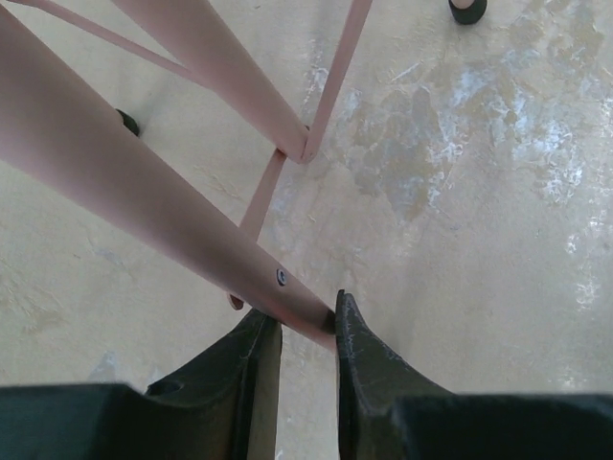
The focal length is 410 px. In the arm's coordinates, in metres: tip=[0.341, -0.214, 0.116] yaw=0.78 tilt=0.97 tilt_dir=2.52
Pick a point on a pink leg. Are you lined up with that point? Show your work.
Pink leg: at (0, 90)
Spot straight below the gripper: (308, 300)
Offset right in the picture: about -0.014 m
Offset up in the picture: about 0.034 m
Picture right, in the arm's axes = (cos(yaw), sin(yaw)) = (cos(0.78), sin(0.78)) = (0.711, 0.703)
Picture up, in the arm's axes = (-sin(yaw), cos(yaw)) = (-0.703, 0.711)
Move = offset right * picture right + offset up * picture up = -0.014 * (0.711, 0.703) + 0.034 * (-0.703, 0.711) = (-0.034, 0.014) m
New position = tip + move = (0.341, -0.214) + (-0.034, 0.014) = (0.307, -0.200) m
Distance to move = sqrt((-0.034)^2 + 0.014^2) = 0.037 m
Lined up (within 0.02 m)? 0.037 >= 0.02, so no
